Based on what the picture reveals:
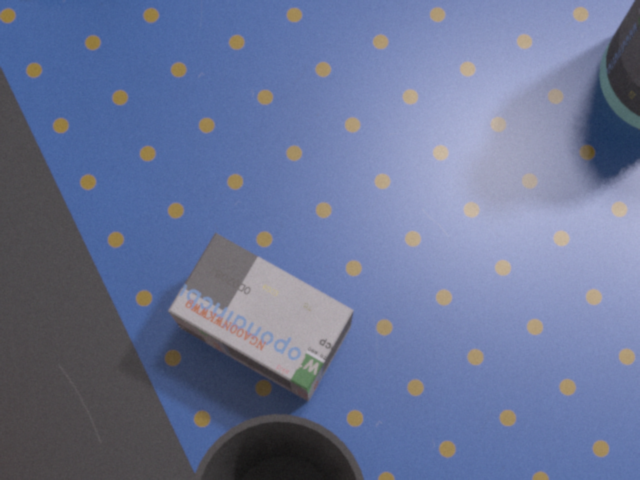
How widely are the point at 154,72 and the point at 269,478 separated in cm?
20.8

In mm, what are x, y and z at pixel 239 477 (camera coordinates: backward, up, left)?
(-605, -109, 37)

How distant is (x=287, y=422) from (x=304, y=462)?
72 millimetres

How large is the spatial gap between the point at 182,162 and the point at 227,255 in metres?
0.084

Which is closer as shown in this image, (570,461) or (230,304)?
(230,304)

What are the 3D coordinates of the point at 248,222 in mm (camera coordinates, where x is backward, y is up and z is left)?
(-641, 9, 35)

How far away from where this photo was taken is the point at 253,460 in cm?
60.3

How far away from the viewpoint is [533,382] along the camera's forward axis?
62.5 cm

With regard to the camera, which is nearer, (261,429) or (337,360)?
(261,429)

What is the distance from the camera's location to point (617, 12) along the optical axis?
66.3cm

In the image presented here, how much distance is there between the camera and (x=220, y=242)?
22.95 inches

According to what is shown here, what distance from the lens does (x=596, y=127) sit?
651 millimetres

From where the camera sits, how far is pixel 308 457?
60.1cm

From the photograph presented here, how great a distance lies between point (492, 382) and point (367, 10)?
0.642 ft

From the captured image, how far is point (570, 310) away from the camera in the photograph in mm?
632

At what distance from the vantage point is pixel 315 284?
635mm

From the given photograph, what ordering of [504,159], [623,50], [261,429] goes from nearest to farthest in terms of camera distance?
[261,429] → [623,50] → [504,159]
